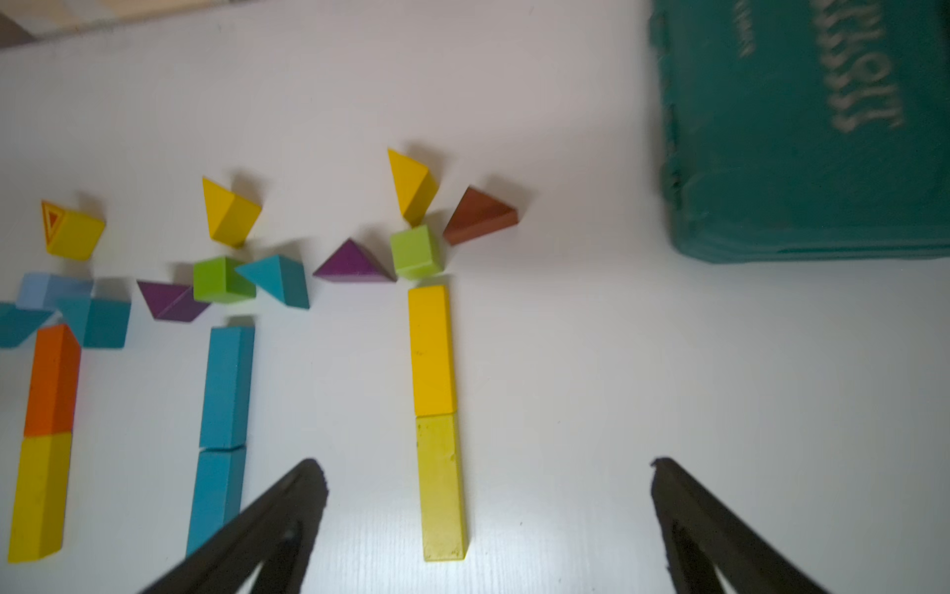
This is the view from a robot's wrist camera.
**Question:** For alignment with the small brown triangular wedge at (479,216), how should the TCP move sideways and vertically in the tool frame?
**Answer:** Left: 0.4 centimeters and up: 2.2 centimeters

**Question:** How far forward until the jaws are level with the small brown triangular wedge at (479,216)?
**Answer:** Around 19.0 centimeters

